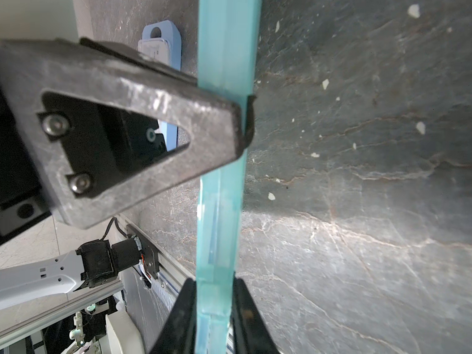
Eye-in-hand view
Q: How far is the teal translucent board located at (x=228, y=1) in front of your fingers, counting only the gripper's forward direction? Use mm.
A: 11 millimeters.
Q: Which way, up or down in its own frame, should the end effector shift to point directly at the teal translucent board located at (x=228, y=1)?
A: Up.
